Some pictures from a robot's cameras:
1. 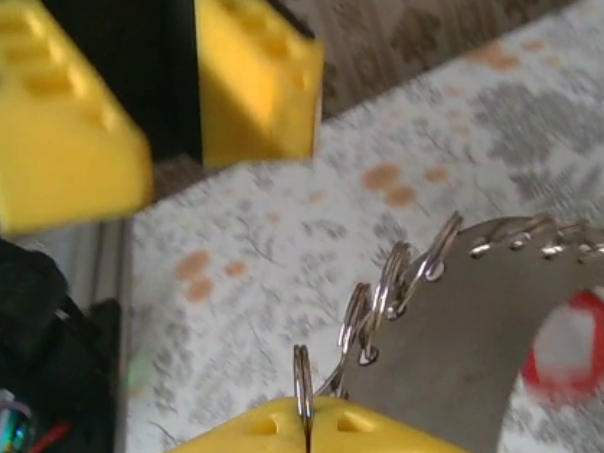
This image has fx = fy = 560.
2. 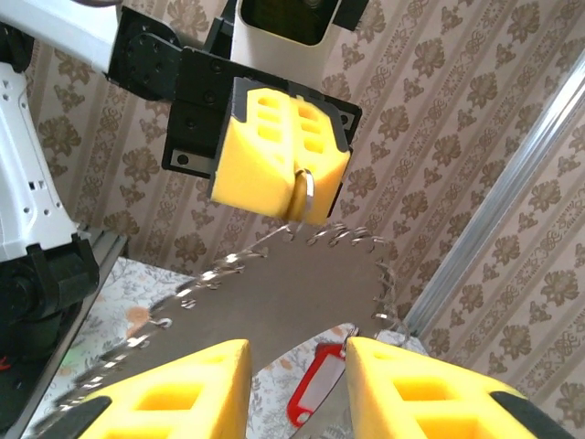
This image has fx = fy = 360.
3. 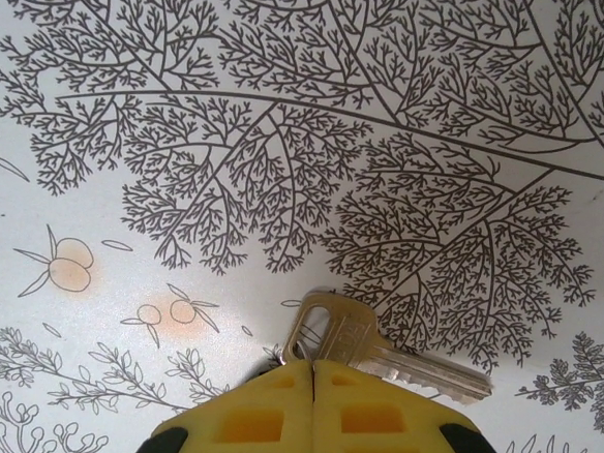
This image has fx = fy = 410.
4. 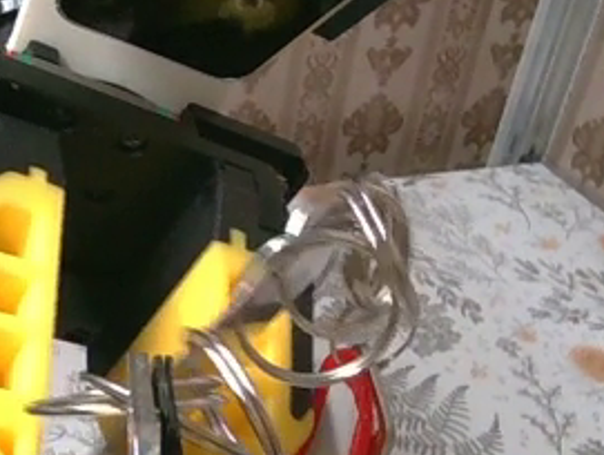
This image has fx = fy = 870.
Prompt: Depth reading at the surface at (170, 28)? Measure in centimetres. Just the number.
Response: 16.5

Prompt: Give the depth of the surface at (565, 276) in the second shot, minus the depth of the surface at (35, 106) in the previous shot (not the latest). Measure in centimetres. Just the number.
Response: 56.0

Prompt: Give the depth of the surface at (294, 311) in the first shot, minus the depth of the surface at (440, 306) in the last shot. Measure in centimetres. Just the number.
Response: -24.3

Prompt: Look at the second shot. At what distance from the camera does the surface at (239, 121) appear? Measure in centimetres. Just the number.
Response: 13.2

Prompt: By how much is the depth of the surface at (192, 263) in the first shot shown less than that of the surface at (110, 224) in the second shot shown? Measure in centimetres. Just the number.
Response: 14.8

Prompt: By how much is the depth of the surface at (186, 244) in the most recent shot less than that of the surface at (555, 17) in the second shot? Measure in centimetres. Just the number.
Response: 49.6

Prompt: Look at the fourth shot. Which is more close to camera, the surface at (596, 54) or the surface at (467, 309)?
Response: surface at (467, 309)

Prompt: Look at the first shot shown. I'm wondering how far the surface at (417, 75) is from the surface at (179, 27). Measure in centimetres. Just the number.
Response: 60.5

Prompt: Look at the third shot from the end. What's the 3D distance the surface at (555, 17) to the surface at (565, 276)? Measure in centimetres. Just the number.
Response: 49.6

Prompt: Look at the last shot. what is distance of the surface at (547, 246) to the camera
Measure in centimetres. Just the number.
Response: 80.1

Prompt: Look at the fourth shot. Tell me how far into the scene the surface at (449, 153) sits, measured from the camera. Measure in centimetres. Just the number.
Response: 98.4

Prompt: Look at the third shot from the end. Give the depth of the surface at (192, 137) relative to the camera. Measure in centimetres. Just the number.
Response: 18.5

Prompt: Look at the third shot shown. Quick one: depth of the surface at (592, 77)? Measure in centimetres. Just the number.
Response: 8.1

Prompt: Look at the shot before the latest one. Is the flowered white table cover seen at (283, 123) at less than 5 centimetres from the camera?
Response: no

